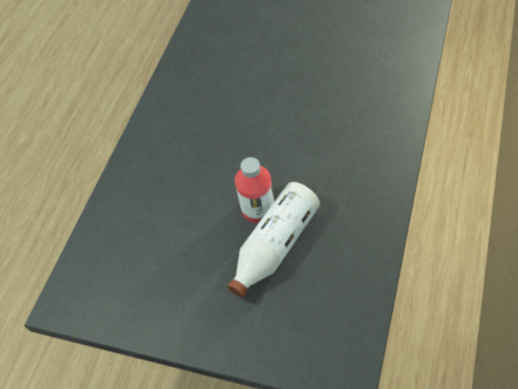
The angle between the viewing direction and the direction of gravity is 34°.
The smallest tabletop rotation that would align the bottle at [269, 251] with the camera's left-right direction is 57°.
